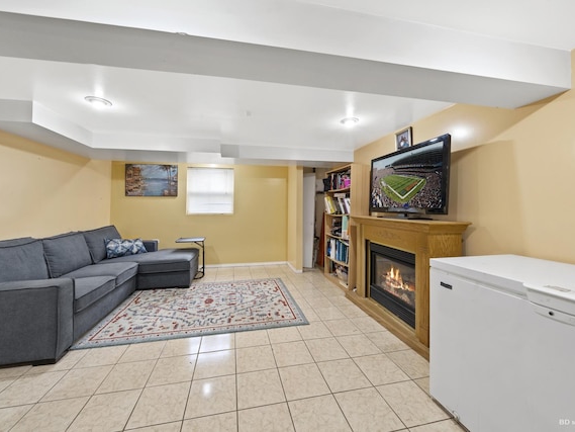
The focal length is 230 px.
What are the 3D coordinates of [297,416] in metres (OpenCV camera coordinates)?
(0.06, 1.19, 1.39)

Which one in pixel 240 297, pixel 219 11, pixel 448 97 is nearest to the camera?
pixel 219 11

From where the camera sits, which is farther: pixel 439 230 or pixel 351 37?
pixel 439 230

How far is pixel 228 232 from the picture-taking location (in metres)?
4.88

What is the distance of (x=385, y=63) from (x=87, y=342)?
317 cm

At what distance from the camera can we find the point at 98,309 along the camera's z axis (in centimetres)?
237

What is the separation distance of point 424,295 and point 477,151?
1.29 m

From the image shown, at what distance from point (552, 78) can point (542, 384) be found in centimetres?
166

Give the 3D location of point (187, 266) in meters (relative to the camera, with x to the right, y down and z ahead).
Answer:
(-1.55, 0.78, 3.52)

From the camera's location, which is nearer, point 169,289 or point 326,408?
point 326,408

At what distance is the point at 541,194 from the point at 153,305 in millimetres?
3850

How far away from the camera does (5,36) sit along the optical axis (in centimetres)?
98

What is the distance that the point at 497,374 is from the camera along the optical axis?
117 cm

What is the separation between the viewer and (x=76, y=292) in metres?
2.03

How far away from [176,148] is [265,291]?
2.45 metres

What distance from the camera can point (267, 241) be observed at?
510 cm

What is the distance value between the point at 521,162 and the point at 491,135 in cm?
33

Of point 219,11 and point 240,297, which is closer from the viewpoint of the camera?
point 219,11

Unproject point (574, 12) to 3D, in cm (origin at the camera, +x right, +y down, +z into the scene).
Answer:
(141, -100, 120)

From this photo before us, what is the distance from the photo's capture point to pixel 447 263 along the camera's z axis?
1.46 metres

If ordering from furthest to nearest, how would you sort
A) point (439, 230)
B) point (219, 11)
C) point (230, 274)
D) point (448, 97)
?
point (230, 274)
point (439, 230)
point (448, 97)
point (219, 11)

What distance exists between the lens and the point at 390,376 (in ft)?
5.75

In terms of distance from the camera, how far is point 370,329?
8.03 ft
